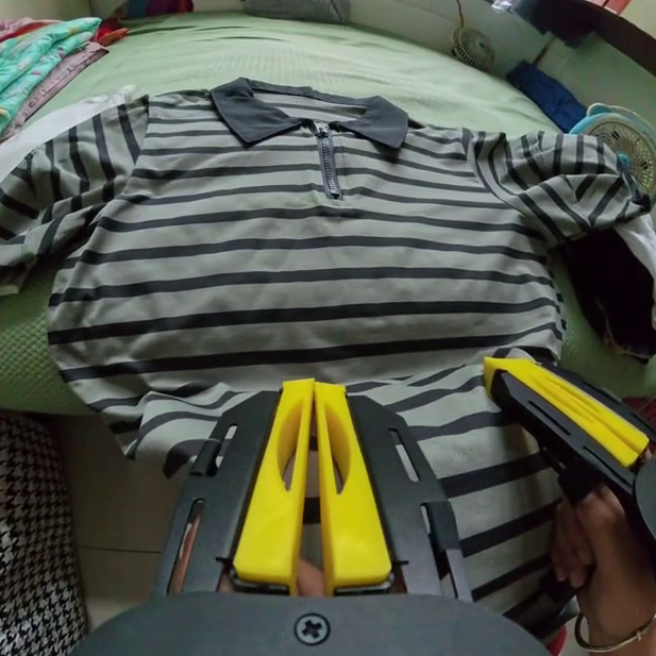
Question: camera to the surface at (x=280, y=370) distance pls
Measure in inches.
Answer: Depth: 9.8 inches.

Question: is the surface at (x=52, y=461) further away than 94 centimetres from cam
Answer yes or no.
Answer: no

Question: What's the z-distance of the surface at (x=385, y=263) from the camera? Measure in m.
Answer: That's 0.287 metres.

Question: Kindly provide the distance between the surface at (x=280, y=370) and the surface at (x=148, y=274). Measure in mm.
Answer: Approximately 147 millimetres.

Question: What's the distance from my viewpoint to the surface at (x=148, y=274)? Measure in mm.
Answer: Somewhere near 238 millimetres.

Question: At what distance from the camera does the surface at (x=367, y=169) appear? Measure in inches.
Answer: Depth: 13.3 inches.

